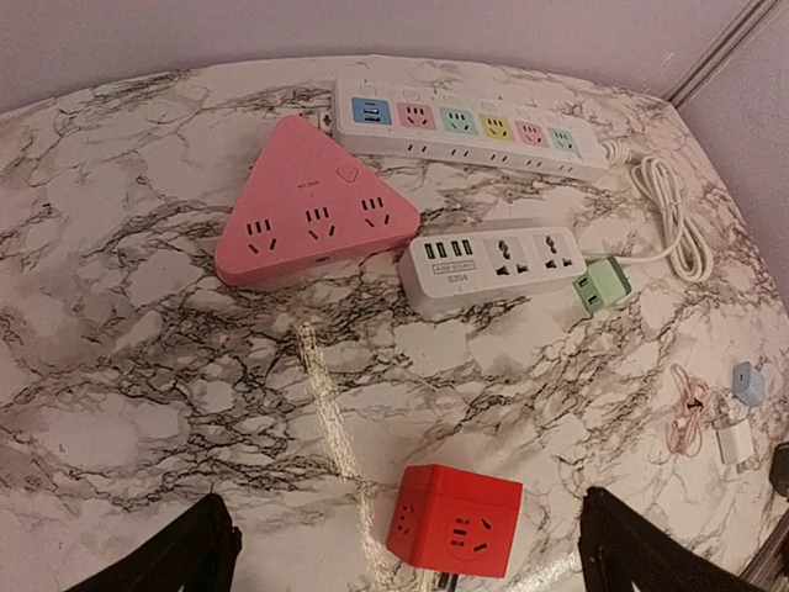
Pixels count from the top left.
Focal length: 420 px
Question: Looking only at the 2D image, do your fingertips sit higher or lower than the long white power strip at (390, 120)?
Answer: Lower.

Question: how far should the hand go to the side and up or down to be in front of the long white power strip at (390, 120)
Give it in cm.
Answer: 1.3 centimetres left; 9.2 centimetres up.

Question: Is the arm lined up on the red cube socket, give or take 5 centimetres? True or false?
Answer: False.

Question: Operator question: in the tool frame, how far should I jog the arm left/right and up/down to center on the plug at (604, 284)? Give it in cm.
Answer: 17.9 centimetres right; 4.0 centimetres down.

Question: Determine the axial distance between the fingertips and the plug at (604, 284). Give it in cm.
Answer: Around 25.8 centimetres.

